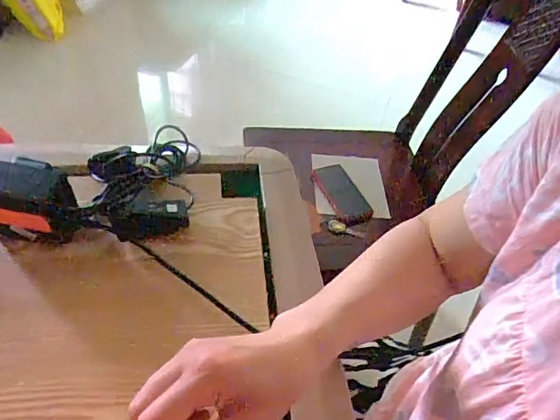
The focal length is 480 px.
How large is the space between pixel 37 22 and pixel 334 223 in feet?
6.24

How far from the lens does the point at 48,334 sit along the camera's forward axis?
455 mm

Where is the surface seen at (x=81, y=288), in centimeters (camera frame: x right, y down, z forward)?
(-20.1, 8.0, 48.7)

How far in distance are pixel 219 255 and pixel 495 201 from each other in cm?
29.1

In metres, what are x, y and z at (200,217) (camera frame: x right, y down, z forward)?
(-0.090, 0.008, 0.544)

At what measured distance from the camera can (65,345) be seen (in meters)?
0.45

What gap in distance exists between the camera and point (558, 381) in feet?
0.91

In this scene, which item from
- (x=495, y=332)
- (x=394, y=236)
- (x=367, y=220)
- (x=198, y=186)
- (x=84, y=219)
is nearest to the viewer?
(x=495, y=332)

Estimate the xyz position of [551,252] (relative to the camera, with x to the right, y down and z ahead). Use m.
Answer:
(0.174, 0.027, 0.300)

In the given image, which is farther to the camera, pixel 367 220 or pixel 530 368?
pixel 367 220

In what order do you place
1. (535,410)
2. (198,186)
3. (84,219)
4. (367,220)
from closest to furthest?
1. (535,410)
2. (84,219)
3. (198,186)
4. (367,220)

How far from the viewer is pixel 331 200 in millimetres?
1036

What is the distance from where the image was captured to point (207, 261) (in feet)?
1.70

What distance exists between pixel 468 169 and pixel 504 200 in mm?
699

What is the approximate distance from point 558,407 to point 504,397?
3.8cm

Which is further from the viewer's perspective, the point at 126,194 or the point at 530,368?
the point at 126,194

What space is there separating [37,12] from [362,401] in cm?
220.7

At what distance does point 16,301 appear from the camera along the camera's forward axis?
0.48 meters

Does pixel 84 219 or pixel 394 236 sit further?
pixel 84 219

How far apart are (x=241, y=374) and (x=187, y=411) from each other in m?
0.04

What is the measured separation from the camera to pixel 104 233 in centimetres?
49.9

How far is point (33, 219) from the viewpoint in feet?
1.61

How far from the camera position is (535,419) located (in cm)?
28.5
